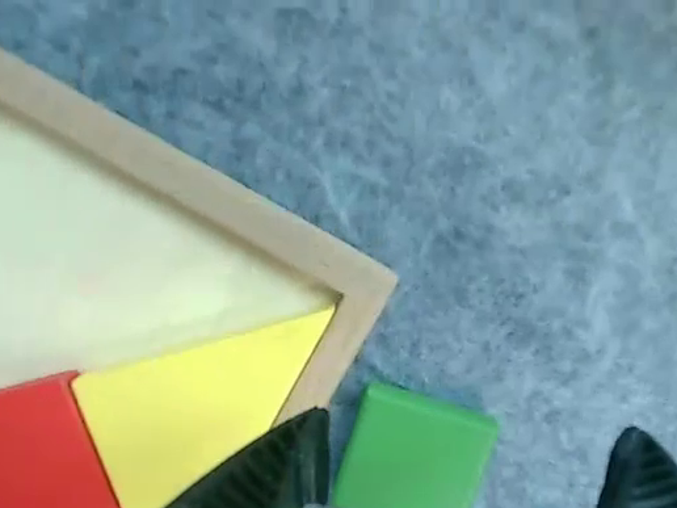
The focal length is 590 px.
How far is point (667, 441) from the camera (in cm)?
16.1
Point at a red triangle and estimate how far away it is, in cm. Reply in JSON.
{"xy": [4, 458], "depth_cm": 15.2}
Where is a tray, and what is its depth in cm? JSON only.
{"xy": [365, 305], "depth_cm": 14.5}
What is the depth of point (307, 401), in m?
0.150
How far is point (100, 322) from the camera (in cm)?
15.2
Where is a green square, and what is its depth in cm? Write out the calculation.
Position in the image: (413, 458)
Endpoints: (348, 438), (480, 484)
Span in the image = sqrt((480 - 348)^2 + (484 - 438)^2) = 140 px
True span: about 3.6 cm
Distance from the camera = focal length * true span / span in the image = 590 * 3.6 / 140 = 15.2 cm
